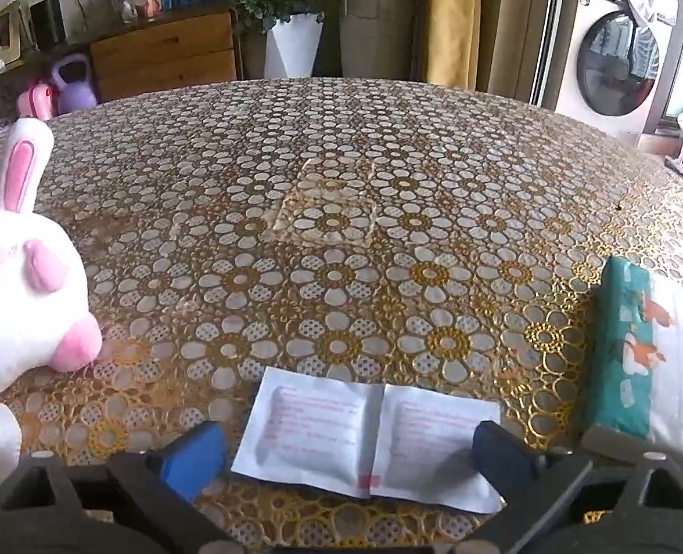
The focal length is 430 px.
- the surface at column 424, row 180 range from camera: 29.7 centimeters
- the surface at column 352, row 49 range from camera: 146.6 centimeters
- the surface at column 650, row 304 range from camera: 17.6 centimeters
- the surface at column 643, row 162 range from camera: 36.4 centimeters
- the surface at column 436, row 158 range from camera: 32.2 centimeters
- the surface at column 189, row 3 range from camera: 136.6 centimeters
